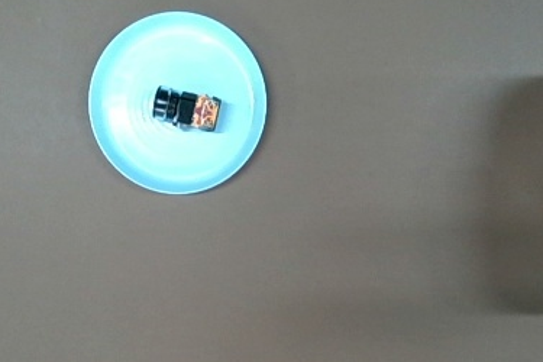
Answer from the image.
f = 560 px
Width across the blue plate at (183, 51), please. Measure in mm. The blue plate at (183, 51): about 184 mm.
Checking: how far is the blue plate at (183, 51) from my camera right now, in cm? I'd estimate 58.3 cm.
